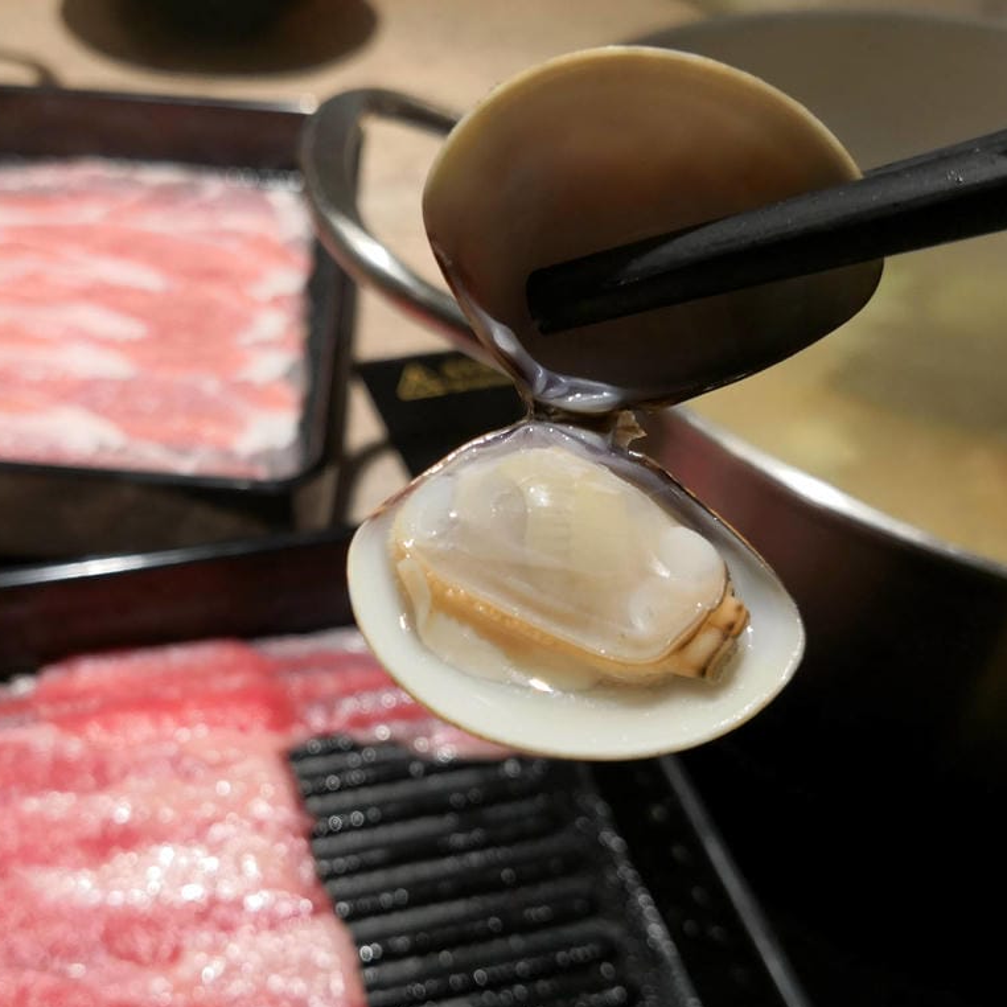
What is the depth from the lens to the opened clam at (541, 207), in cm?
12.8
